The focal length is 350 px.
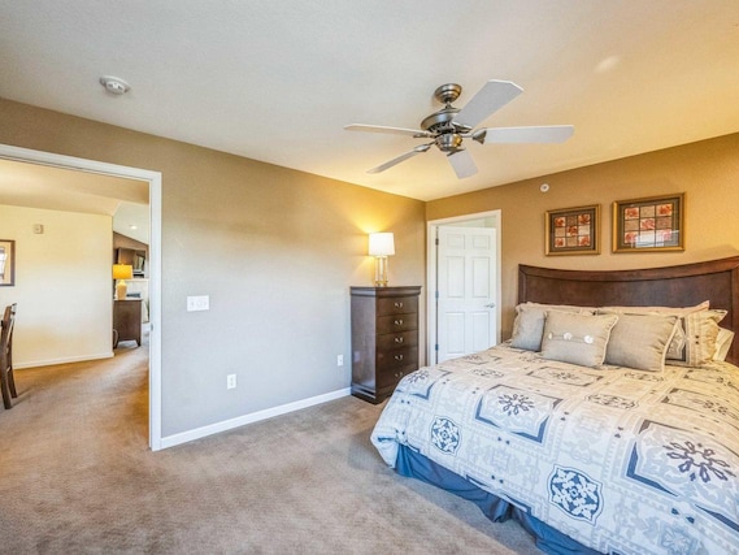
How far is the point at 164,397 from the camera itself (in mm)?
2575

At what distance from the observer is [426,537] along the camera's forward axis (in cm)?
174

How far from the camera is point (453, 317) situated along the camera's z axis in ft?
15.2

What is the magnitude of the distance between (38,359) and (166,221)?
13.8 feet

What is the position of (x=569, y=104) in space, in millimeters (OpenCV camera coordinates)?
(1228, -1065, 2227)

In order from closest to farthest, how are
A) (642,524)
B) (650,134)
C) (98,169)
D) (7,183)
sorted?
(642,524) → (98,169) → (650,134) → (7,183)

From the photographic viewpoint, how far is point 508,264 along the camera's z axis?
3.94 metres

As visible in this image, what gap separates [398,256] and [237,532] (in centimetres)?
328

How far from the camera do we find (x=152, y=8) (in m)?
1.37

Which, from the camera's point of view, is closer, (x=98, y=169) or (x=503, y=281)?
(x=98, y=169)

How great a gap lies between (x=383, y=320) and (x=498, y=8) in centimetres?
273

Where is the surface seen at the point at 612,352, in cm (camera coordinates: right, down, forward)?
(167, 52, 250)

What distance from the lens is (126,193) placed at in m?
3.75

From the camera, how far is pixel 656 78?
6.48ft

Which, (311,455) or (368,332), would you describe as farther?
(368,332)

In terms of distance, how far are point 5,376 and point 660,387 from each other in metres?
5.31

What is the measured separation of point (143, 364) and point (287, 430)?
3.40m

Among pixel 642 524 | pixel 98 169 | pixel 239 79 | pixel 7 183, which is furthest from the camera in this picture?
pixel 7 183

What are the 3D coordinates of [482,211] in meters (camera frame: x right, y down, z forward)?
(1.31, -0.78, 4.18)

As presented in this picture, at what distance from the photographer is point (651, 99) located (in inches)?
86.5

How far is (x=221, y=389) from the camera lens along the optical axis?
288 centimetres

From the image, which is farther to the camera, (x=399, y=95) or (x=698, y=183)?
(x=698, y=183)

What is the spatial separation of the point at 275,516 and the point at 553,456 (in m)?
1.44
